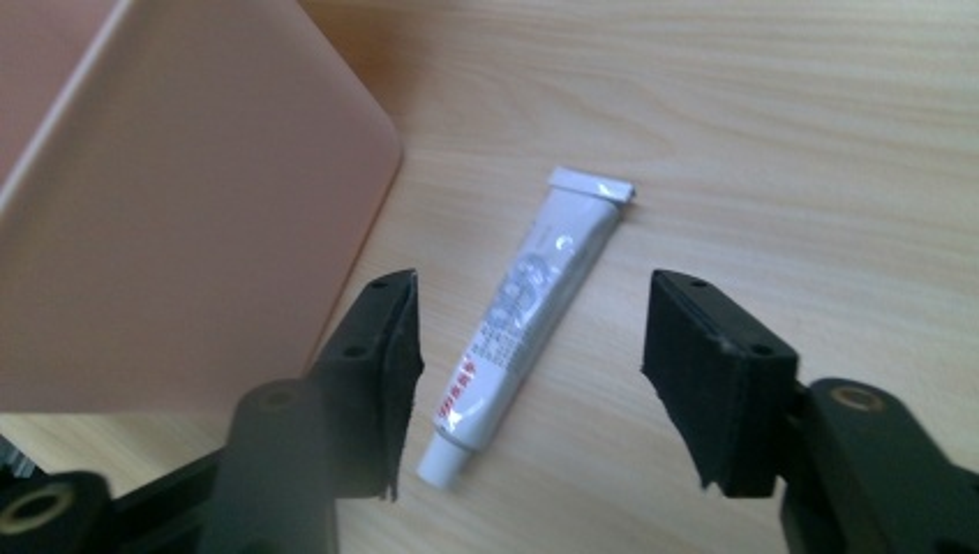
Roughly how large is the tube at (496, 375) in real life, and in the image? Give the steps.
Actual size ~ 13.0 cm
Opposite edges: (441, 487), (597, 175)
Size in pixels = sqrt((597 - 441)**2 + (487 - 175)**2) = 349 px
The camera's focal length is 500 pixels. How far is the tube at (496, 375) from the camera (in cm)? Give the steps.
Depth = focal length * actual size / size in pixels = 500 * 13.0 / 349 = 18.6 cm
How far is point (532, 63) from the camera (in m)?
0.232
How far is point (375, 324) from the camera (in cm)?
8.1
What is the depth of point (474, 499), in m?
0.182
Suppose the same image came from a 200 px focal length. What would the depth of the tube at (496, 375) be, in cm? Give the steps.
Depth = focal length * actual size / size in pixels = 200 * 13.0 / 349 = 7.4 cm
